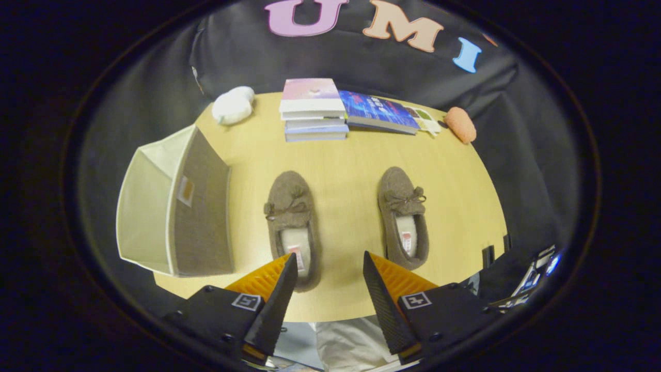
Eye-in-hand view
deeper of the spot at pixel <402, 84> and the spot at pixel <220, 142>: spot at pixel <402, 84>
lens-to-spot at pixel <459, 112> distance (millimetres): 501
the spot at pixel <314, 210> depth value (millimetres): 337
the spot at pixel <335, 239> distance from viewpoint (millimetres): 308
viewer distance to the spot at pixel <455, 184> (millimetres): 420
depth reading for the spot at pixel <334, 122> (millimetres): 402
